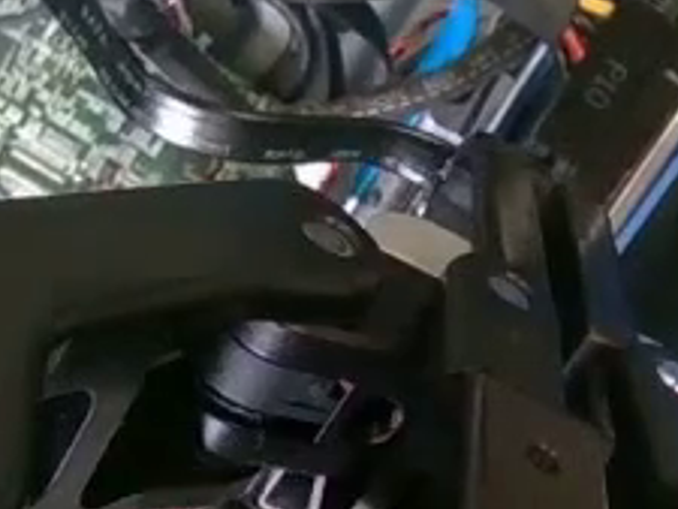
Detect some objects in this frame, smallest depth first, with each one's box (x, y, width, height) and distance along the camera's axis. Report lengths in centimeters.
1. black cable: [322, 3, 73, 81], 29.5 cm
2. black cable: [310, 30, 40, 72], 30.0 cm

